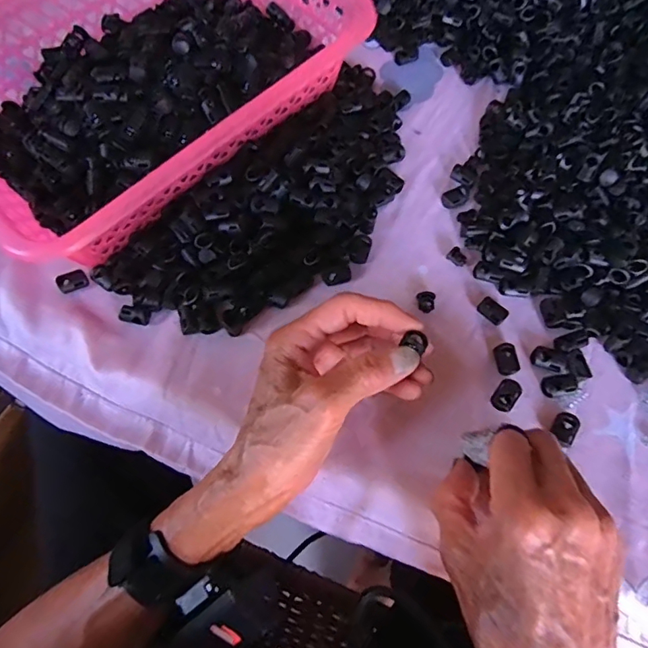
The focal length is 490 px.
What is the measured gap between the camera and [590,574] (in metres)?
0.221

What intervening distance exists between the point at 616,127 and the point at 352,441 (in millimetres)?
302

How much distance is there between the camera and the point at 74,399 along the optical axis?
1.098ft

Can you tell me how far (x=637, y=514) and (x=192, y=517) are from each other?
26.0 cm

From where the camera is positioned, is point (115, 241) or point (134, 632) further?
point (115, 241)

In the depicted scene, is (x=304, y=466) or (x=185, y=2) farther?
(x=185, y=2)

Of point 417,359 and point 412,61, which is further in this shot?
point 412,61

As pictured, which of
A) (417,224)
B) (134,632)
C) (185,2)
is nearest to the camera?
(134,632)

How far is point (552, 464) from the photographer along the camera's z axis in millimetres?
246

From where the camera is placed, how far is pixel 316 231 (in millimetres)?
348

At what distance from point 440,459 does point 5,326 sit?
0.311 metres

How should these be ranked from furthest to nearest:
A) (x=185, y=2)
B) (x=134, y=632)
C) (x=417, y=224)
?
(x=185, y=2)
(x=417, y=224)
(x=134, y=632)

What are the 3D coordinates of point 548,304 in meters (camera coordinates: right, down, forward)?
(0.153, -0.014, 0.342)

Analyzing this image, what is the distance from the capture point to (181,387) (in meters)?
0.319

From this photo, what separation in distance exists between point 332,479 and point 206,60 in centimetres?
31.0

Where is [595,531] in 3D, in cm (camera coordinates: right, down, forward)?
(11.8, 9.0, 22.2)

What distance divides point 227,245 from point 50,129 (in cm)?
14.5

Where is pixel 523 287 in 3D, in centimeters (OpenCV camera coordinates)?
(13.9, -2.6, 34.8)

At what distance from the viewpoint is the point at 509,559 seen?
22.1cm

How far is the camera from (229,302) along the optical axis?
0.336m

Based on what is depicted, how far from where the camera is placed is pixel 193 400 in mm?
315

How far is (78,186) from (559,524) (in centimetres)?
33.8

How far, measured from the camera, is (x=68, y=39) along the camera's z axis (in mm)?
383
